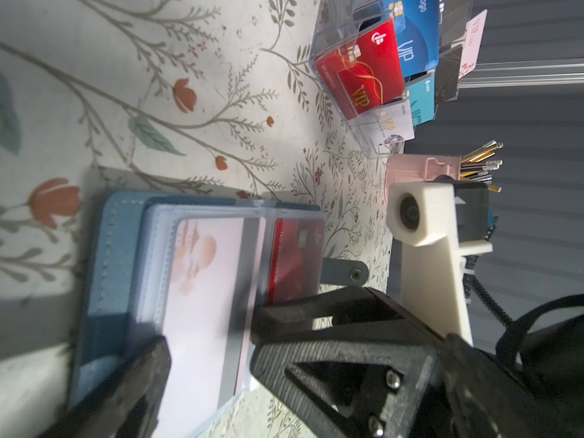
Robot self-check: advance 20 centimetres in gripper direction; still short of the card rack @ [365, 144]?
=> Yep.
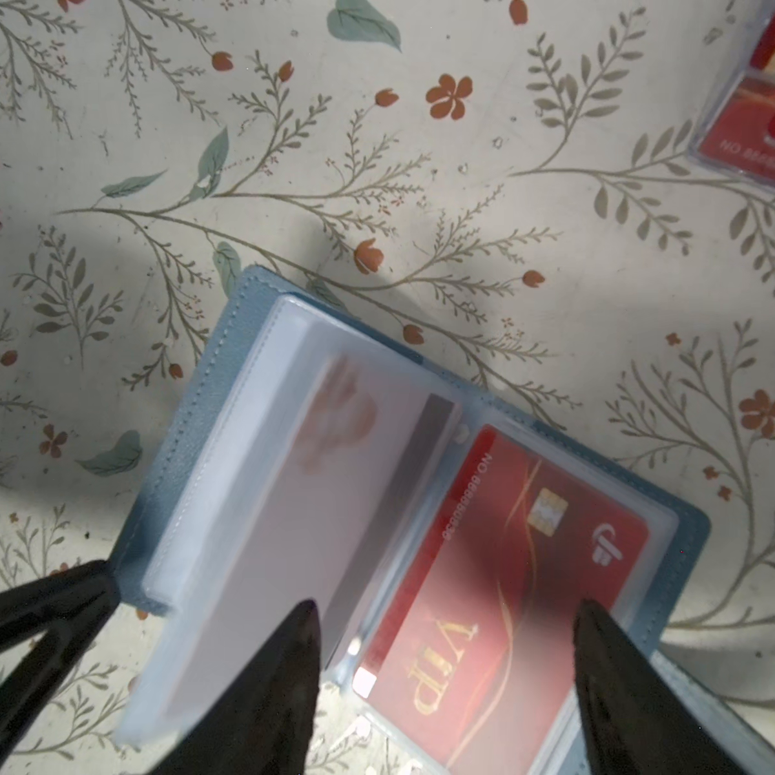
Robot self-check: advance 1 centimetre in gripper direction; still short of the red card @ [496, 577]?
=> Yep.
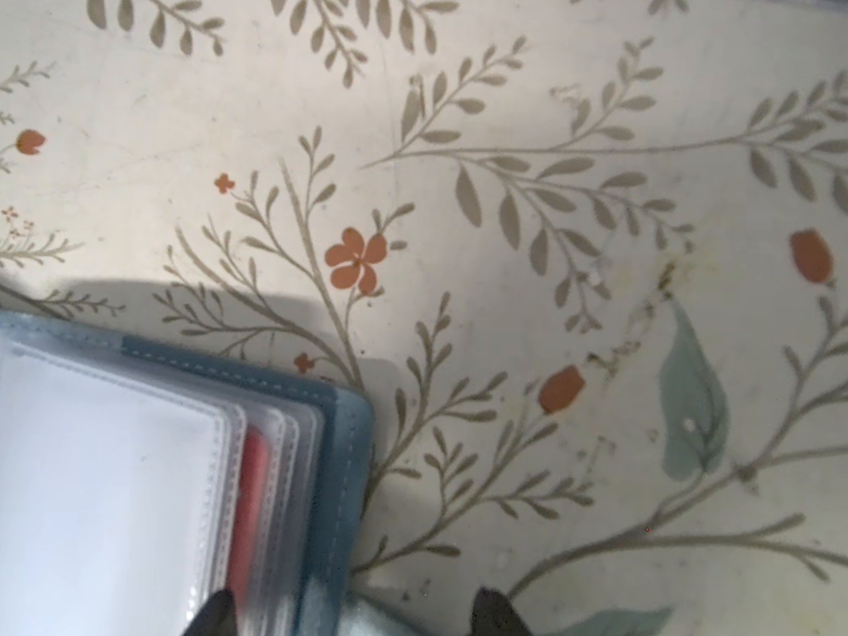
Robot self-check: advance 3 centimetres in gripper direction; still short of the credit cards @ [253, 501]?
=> Nope.
